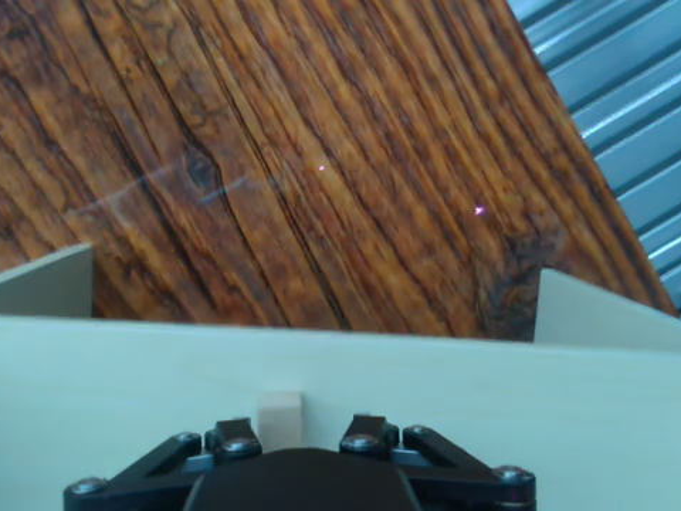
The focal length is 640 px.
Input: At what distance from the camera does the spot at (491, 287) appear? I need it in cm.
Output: ~55.7 cm.
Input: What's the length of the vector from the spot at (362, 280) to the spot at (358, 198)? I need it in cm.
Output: ~7.0 cm.
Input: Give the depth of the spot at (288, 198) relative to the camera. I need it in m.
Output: ~0.534 m.
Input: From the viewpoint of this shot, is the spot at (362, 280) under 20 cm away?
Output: Nope.
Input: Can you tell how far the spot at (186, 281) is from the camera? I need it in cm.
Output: ~53.6 cm.
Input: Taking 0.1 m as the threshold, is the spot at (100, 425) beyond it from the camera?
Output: Yep.
